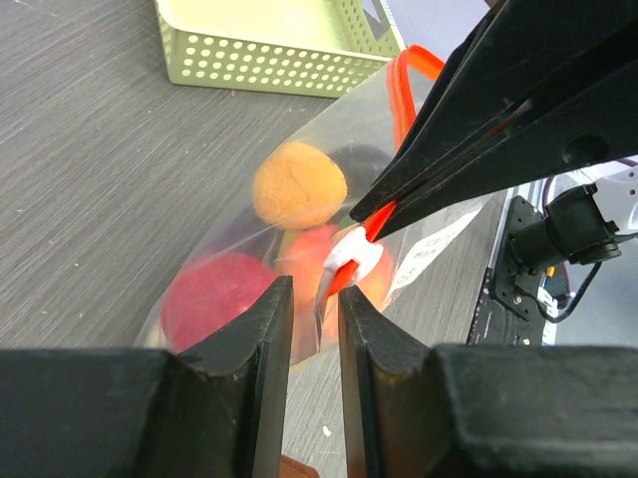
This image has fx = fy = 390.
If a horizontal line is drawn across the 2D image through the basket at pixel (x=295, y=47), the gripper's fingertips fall below it.
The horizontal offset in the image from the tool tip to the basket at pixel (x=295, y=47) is 2.4 centimetres left.
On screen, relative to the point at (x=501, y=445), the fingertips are higher.
